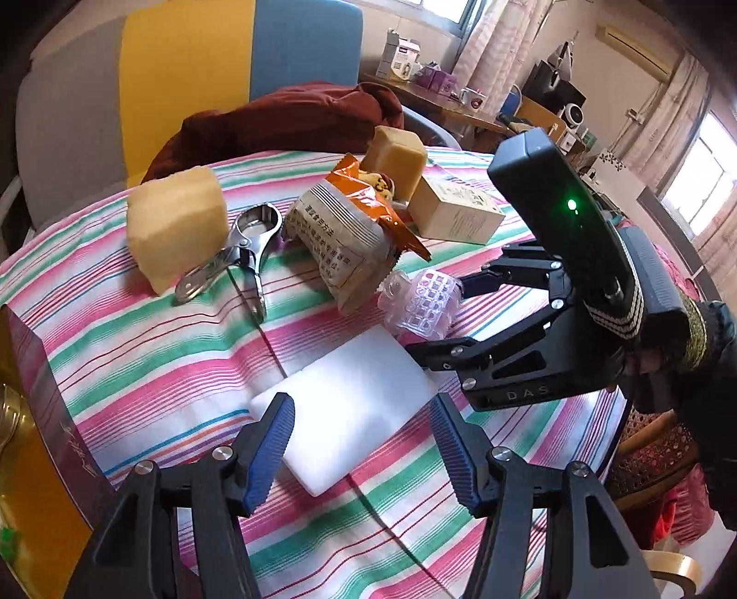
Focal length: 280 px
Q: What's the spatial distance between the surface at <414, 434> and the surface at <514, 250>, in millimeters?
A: Approx. 151 mm
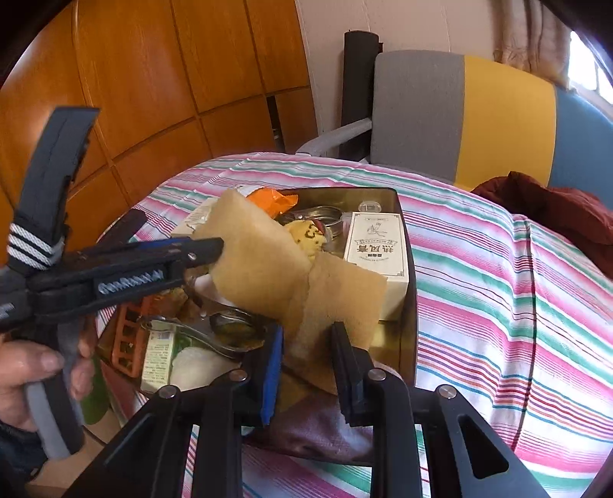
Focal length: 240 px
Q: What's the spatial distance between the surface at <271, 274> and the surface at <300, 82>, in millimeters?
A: Approx. 1374 mm
